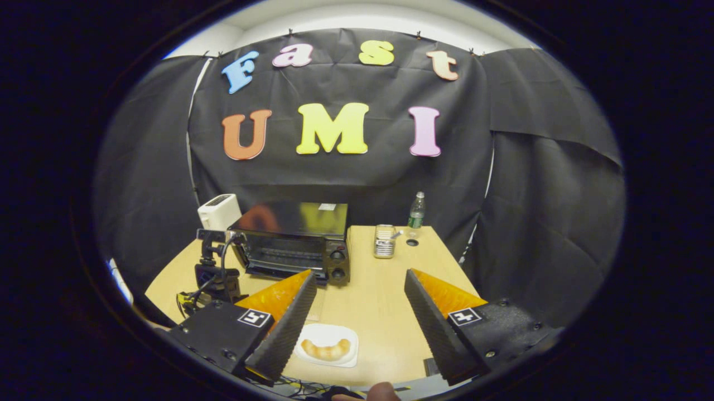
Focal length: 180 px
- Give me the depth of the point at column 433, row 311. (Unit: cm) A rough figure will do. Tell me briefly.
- The distance from the camera to the point at column 433, row 311 is 8 cm.
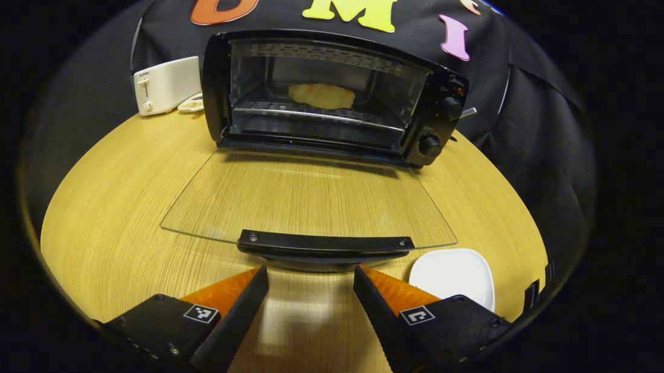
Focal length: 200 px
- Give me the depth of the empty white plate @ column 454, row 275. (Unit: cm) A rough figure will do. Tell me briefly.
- The distance from the camera to the empty white plate @ column 454, row 275 is 15 cm.
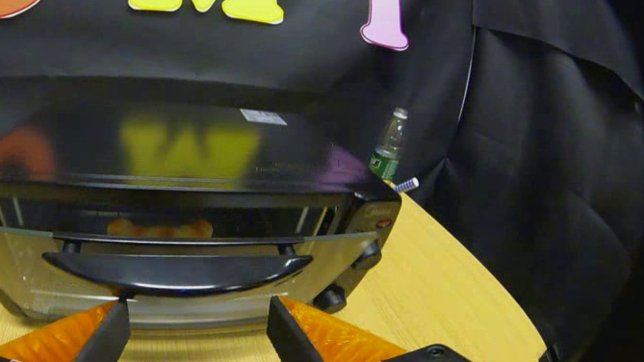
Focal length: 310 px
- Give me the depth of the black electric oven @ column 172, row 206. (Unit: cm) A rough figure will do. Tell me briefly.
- The distance from the camera to the black electric oven @ column 172, row 206 is 15 cm.
